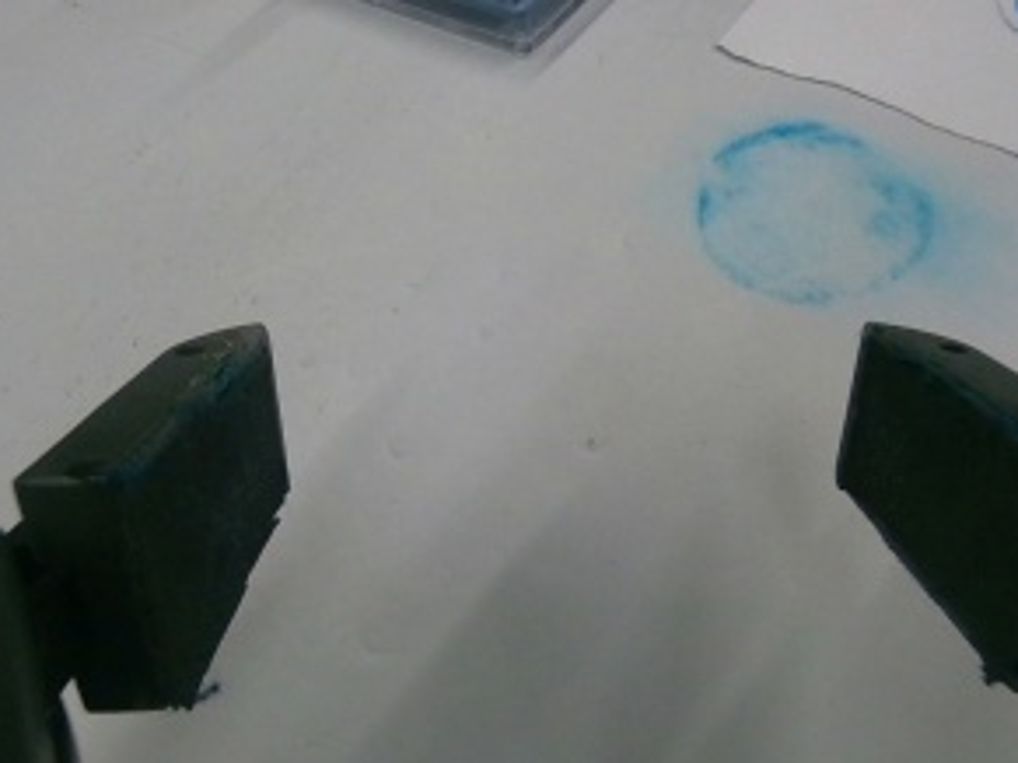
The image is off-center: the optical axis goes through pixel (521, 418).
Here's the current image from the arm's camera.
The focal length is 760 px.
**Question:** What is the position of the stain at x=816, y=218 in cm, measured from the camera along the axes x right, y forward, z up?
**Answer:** [6.0, 15.3, 4.1]

